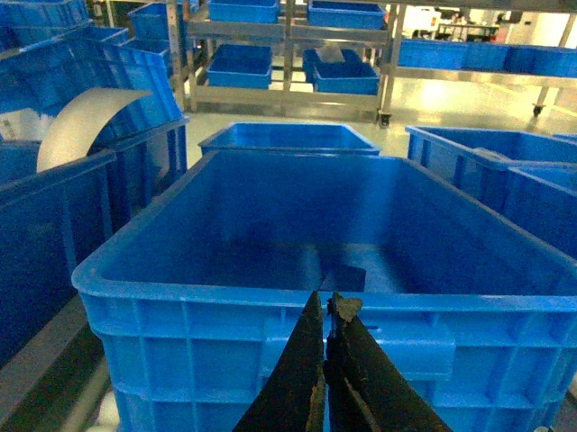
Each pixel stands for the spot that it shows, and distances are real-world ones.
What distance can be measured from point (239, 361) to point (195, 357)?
25mm

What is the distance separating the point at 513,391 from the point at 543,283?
0.085m

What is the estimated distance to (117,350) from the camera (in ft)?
0.684

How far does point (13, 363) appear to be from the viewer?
0.329 metres

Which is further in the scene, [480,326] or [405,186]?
[405,186]

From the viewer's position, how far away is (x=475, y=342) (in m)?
0.202

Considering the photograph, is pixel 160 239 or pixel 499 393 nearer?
pixel 499 393

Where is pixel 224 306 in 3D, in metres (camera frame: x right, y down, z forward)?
(-0.039, 0.044, 0.192)

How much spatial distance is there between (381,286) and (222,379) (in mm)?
348

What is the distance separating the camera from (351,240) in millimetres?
632

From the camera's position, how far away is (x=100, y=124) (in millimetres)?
501

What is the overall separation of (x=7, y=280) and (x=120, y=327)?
0.247m

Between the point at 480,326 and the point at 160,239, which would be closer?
the point at 480,326

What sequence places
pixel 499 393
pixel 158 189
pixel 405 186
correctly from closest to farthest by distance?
pixel 499 393, pixel 405 186, pixel 158 189

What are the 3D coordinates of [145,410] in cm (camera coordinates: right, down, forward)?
(-9.5, 11.7, 22.4)

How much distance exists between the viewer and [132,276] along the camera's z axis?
254 mm

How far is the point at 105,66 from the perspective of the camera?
0.612 meters

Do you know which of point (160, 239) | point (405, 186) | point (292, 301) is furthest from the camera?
point (405, 186)

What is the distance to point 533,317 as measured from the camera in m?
0.197

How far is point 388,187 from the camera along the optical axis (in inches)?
23.55

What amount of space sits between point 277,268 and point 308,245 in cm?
9.0

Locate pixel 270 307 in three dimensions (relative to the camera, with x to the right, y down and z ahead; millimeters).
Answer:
(-15, 45, 192)

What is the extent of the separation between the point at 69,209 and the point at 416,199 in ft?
1.496
